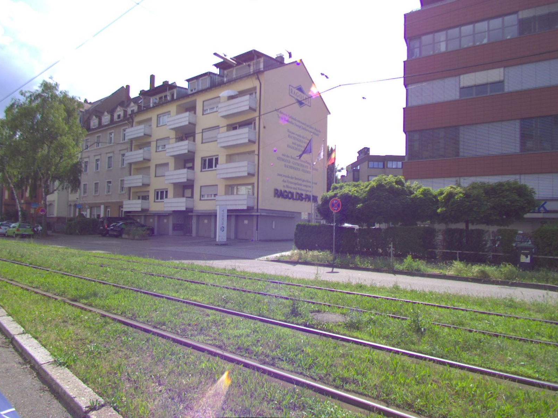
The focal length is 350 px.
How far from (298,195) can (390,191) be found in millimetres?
17675

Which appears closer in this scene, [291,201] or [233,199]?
[233,199]

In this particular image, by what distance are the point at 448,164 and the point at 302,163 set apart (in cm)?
1305

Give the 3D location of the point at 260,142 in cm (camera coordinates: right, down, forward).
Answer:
(-166, -562, 3021)

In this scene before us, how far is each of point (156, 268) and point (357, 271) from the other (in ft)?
24.5

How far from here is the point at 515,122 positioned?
93.1 ft

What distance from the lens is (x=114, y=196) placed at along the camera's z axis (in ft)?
142

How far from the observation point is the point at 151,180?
39.0 m

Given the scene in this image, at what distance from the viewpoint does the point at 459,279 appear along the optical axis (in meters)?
12.3

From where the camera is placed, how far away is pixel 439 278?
12.6 meters

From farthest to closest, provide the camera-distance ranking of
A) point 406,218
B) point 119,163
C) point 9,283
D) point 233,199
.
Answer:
point 119,163 > point 233,199 > point 406,218 > point 9,283

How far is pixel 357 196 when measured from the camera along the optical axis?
18092 mm

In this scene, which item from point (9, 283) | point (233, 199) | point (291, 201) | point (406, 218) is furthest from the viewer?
point (291, 201)

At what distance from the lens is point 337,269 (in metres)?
14.4

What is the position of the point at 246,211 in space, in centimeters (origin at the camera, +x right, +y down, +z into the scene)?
(-296, 23, 3069)

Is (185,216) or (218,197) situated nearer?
(218,197)

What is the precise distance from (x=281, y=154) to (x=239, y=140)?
4.52m

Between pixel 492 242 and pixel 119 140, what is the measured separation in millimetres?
41804

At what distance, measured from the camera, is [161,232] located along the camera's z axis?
124 feet

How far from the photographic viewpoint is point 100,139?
152 feet

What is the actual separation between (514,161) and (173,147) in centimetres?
3003

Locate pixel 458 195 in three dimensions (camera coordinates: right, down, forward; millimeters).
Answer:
(7789, -591, 15745)

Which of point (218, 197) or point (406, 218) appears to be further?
point (218, 197)
